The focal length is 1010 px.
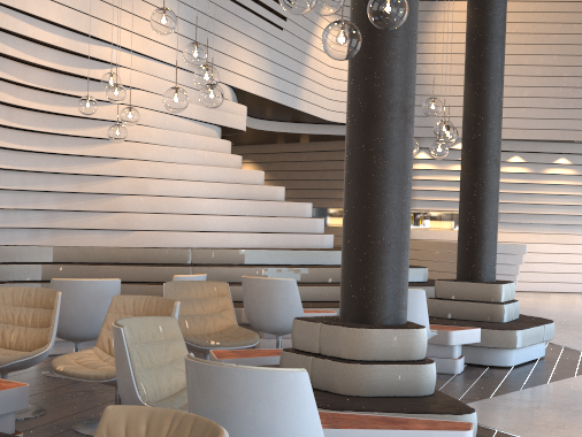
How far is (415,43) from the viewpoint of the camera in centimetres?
559

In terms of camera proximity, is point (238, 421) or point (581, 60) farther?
point (581, 60)

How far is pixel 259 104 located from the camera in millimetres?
14861

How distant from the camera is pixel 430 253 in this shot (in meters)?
18.1

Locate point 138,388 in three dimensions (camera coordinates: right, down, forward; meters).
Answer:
(-0.69, 0.77, 4.55)

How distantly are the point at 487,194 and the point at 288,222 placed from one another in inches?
105

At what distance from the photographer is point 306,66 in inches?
625

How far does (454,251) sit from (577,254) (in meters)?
2.76

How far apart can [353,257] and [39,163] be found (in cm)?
488

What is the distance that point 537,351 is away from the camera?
9552mm

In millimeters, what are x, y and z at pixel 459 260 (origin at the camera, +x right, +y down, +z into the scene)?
(1619, 407, 9812)

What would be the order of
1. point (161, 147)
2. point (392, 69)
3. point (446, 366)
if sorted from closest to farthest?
point (392, 69), point (446, 366), point (161, 147)

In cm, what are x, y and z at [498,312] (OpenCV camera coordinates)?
(191, 87, 939)

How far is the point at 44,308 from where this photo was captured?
21.2ft

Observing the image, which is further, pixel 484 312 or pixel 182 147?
pixel 182 147

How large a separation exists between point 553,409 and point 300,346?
2.34 m

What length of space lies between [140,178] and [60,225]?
967 millimetres

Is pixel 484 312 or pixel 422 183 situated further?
pixel 422 183

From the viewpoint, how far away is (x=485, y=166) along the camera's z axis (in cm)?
969

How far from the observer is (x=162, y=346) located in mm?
5032

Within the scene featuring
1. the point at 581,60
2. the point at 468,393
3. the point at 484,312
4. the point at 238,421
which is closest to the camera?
the point at 238,421

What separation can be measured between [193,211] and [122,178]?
3.08 feet

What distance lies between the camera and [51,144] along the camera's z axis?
31.3 ft
